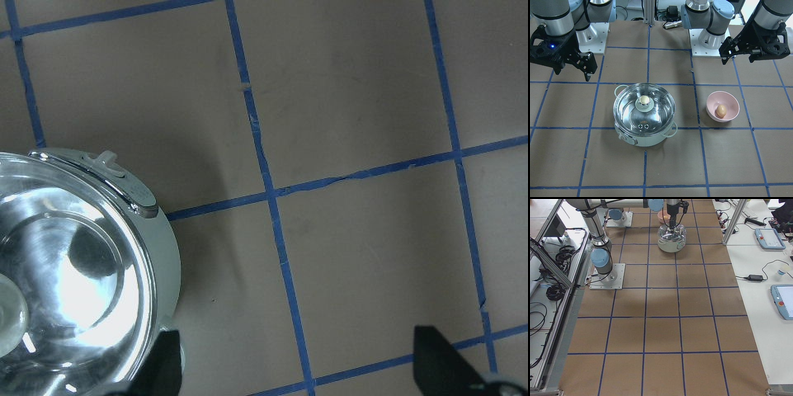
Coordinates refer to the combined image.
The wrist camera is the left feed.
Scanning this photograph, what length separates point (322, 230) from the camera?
463 millimetres

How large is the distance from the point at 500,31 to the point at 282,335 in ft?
1.507

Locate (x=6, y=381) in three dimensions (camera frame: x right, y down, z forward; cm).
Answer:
(-25.2, 17.8, 36.8)

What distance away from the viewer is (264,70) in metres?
0.451

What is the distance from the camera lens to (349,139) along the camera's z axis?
1.514 feet

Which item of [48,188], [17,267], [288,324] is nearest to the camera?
[48,188]

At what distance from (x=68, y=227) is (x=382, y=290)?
14.36 inches

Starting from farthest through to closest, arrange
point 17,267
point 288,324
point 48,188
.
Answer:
1. point 288,324
2. point 17,267
3. point 48,188

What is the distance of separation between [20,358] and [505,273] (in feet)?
1.854

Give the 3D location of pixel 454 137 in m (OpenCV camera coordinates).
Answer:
(0.232, -0.074, 0.471)

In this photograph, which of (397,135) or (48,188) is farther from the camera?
(397,135)

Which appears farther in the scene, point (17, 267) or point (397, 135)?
point (397, 135)

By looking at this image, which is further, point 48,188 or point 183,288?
point 183,288

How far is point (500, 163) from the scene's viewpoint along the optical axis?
1.566ft

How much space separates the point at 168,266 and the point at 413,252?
0.295 metres

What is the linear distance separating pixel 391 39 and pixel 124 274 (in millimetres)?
408

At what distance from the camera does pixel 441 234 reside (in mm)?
475

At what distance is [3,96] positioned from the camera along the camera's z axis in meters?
0.429

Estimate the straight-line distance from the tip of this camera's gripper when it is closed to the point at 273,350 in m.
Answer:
0.330

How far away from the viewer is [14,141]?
17.02 inches

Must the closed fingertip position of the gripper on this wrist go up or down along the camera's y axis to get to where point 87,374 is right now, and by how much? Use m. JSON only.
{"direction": "down", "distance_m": 0.116}

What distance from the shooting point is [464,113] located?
1.546ft

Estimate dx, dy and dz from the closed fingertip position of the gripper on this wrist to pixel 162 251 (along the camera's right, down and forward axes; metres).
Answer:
(-0.110, -0.007, 0.208)

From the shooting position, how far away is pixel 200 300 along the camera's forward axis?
0.455m

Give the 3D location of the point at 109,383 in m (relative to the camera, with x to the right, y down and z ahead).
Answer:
(-0.140, 0.166, 0.343)

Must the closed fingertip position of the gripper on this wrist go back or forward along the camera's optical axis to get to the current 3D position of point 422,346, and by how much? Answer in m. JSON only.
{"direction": "back", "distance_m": 0.025}

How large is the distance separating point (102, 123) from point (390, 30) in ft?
1.165
